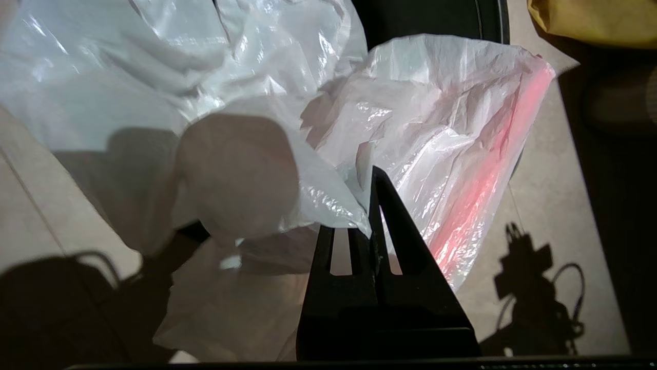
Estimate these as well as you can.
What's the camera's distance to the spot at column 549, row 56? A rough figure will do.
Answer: 59 centimeters
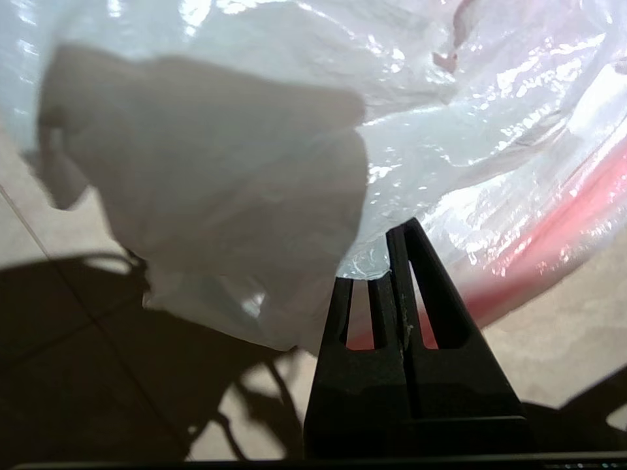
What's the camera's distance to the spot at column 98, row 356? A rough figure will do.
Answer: 37 centimeters
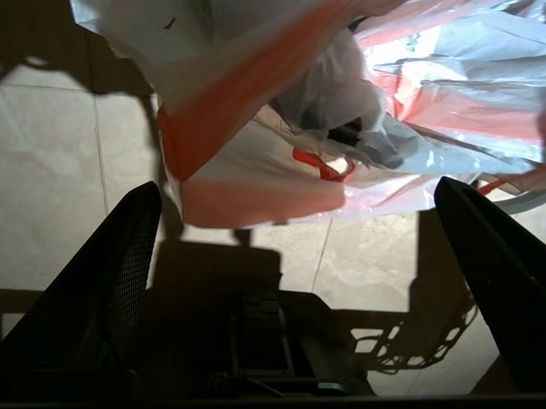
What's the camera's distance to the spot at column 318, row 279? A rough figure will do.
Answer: 60 centimeters
